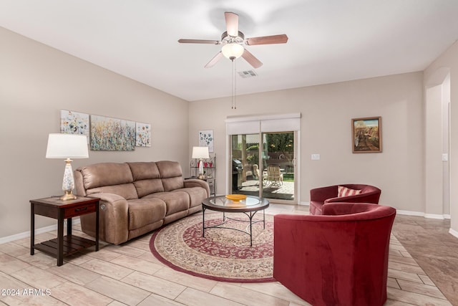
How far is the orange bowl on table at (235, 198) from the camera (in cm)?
321.5
